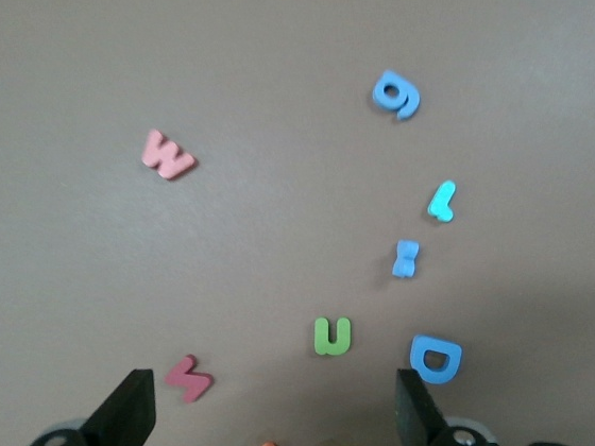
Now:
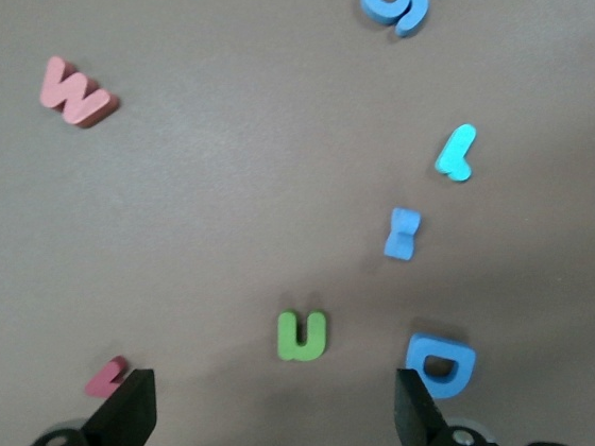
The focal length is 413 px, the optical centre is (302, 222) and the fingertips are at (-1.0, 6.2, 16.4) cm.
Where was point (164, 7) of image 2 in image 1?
[232, 96]
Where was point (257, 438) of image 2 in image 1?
[297, 419]
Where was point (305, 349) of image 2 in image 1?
[335, 346]
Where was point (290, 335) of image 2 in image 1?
[324, 335]
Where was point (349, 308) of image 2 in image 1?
[367, 315]
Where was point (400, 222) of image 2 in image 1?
[403, 250]
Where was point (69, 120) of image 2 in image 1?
[163, 175]
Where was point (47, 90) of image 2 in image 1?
[147, 153]
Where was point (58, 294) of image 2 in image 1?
[145, 305]
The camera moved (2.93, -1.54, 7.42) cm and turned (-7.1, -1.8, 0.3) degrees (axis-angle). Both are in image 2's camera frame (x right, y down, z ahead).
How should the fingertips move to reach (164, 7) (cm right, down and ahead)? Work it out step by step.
Same point in image 1: (232, 96)
Lens distortion: small
With the camera's turn undone = (232, 96) rotated by (7.1, 1.8, -0.3) degrees = (241, 39)
Parallax in x = 241 - 164 = 77 px
Pixels from centre = 241 - 302 = -61 px
Depth = (focal length * move right - pixels from centre * move ahead) / parallax = (413 * 2.93 - (-61) * 7.42) / 77 = (1210.09 - (-452.62)) / 77 = 1662.71 / 77 = 21.6 cm
Right of the camera = (x - centre x) * depth / focal length = (164 - 302) * 21.6 / 413 = -7.2 cm
Down from the camera = (y - centre y) * depth / focal length = (7 - 222) * 21.6 / 413 = -11.2 cm
From the fingertips = (right, down, depth) - fingertips = (-7.2, -11.2, 21.6) - (-1.0, 6.2, 16.4) = (-6.2, -17.4, 5.2) cm
Would closing now pinch that exact spot? no
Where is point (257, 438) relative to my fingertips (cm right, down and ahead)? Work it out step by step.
Same point in image 1: (297, 419)
Lens distortion: small
With the camera's turn undone = (297, 419) rotated by (7.1, 1.8, -0.3) degrees = (311, 359)
Parallax in y = 359 - 438 = -79 px
Pixels from centre = 359 - 222 = 137 px
Depth = (focal length * move down - pixels from centre * move ahead) / parallax = (413 * (-1.54) - 137 * 7.42) / (-79) = (-636.02 - 1016.54) / (-79) = -1652.56 / (-79) = 20.9 cm
Right of the camera = (x - centre x) * depth / focal length = (257 - 302) * 20.9 / 413 = -2.3 cm
Down from the camera = (y - centre y) * depth / focal length = (438 - 222) * 20.9 / 413 = 10.9 cm
From the fingertips = (right, down, depth) - fingertips = (-2.3, 10.9, 20.9) - (-1.0, 6.2, 16.4) = (-1.3, 4.7, 4.5) cm
Would closing now pinch that exact spot? no
